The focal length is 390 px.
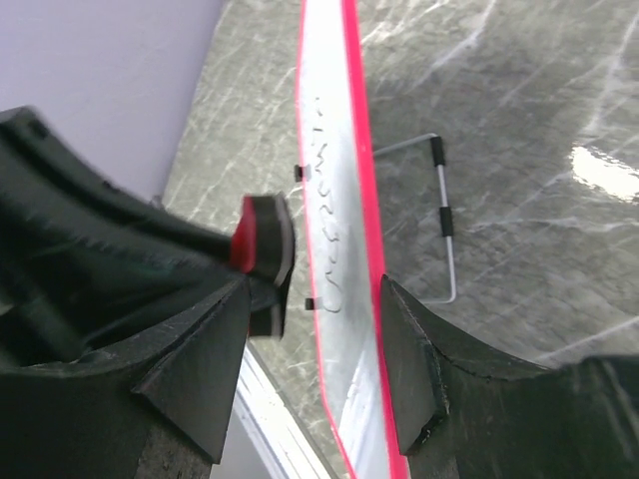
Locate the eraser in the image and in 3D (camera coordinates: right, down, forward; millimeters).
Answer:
(263,244), at (-25, 3, 153)

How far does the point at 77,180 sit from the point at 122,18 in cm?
58.9

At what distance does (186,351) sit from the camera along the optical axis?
0.083 meters

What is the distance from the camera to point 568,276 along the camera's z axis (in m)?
0.279

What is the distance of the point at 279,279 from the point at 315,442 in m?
0.360

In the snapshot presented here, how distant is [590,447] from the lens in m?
0.034

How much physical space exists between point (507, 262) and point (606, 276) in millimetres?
66

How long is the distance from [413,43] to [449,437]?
1.275ft

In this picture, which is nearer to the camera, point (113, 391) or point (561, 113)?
point (113, 391)

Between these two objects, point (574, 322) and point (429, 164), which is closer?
point (574, 322)

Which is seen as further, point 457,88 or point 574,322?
point 457,88

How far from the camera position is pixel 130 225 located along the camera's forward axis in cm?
15.7

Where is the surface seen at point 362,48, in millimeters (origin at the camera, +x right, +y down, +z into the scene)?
(38, -204, 422)

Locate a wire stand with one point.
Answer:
(446,225)

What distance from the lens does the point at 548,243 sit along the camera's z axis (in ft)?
0.947

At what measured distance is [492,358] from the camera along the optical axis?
7.4cm

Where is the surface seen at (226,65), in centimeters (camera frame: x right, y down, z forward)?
(-16.1, -27.4, 62.2)

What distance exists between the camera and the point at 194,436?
0.288 ft

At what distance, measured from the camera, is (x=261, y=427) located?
51.9cm
